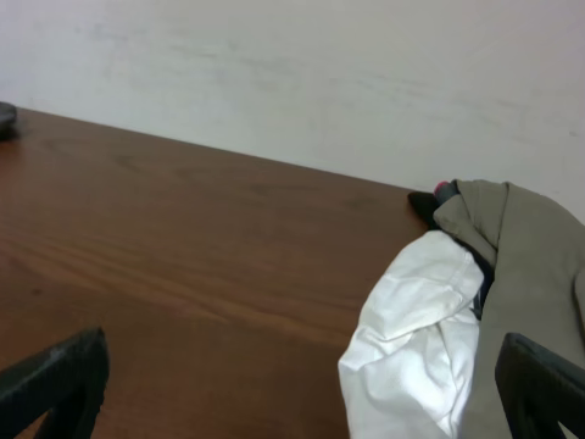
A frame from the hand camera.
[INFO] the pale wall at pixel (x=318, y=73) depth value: 0.552 metres
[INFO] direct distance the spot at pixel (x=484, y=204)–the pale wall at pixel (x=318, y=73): 0.282 metres
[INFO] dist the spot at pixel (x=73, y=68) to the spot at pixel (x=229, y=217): 0.388 metres
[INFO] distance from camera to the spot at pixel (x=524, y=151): 0.547 metres
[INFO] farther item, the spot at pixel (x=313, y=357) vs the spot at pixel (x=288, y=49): the spot at pixel (x=288, y=49)
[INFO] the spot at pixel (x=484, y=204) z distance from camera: 0.458 metres
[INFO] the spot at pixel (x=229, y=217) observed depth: 0.466 metres
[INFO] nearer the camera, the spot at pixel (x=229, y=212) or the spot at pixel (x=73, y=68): the spot at pixel (x=229, y=212)
